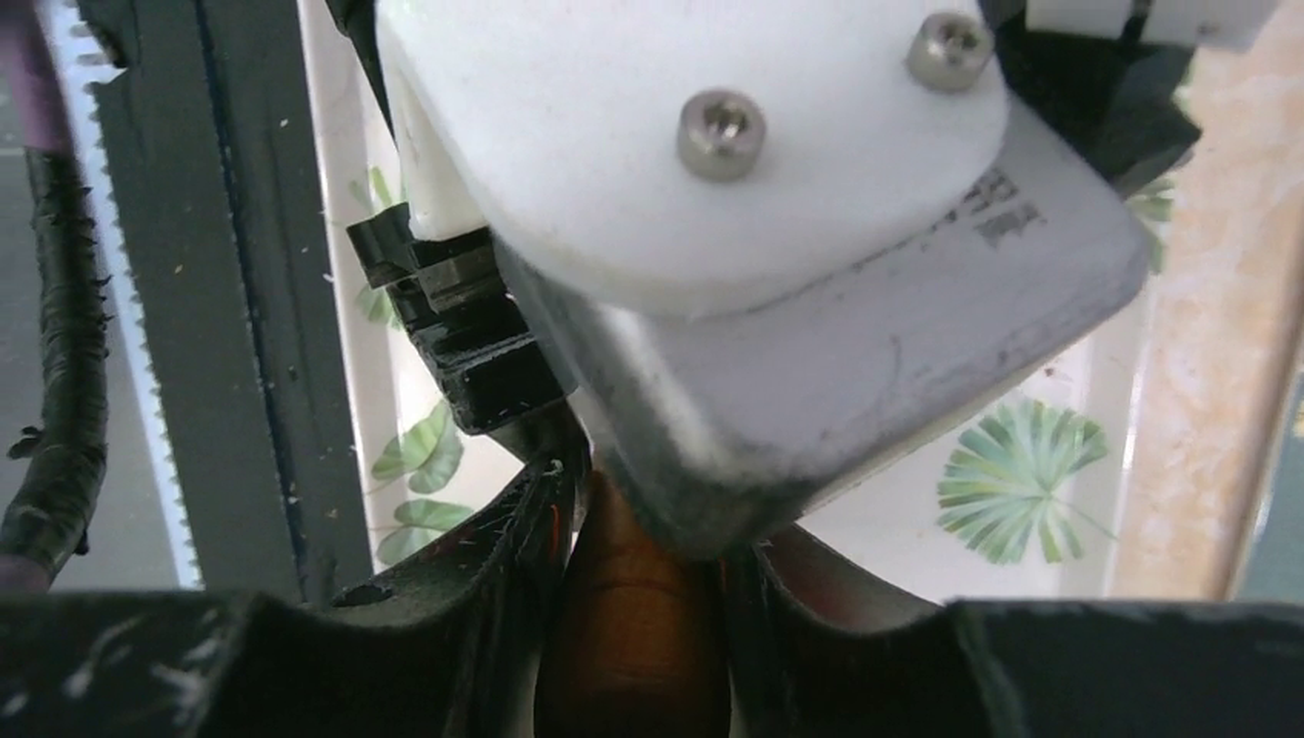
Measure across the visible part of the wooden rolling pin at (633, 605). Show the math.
Real size ≈ 2.5 cm
Opposite edges: (560, 605), (715, 605)
Size in the image = 715 - 560 = 155 px
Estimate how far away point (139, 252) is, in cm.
29.0
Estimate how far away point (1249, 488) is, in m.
0.261
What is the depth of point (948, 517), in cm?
27.5
